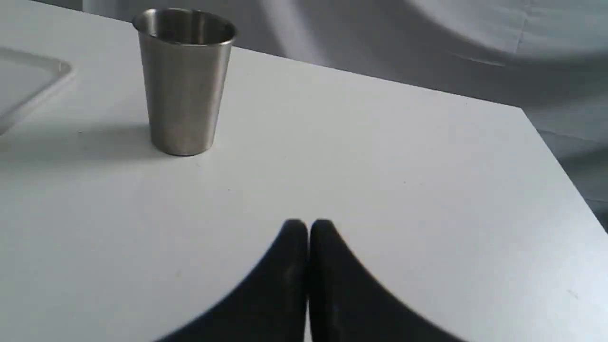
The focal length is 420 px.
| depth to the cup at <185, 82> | 38.0 cm |
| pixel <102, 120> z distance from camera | 43.8 cm |
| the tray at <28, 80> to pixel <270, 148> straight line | 27.1 cm |
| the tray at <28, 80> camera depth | 46.2 cm |
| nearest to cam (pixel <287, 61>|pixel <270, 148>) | Pixel <270, 148> |
